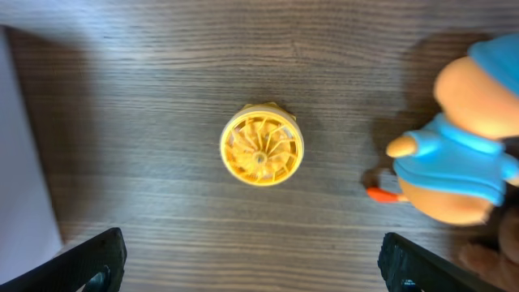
Move the jaws to point at the brown plush: how far each way? -> 0.168 m to the right and 0.083 m down, roughly.
For pointing straight at the blue hat, is the needed shift up or down in the camera frame? -> Up, in the camera frame.
Is the plush toy @ <455, 166> sitting left or right of the fingertips? -> It's right for the plush toy @ <455, 166>.
In the wrist view, how should the gripper be shifted to sit in line with the yellow disc? -> 0.003 m to the right and 0.006 m up, roughly.
Is the blue hat left or right of the robot hand? -> Pretty sure it's right.
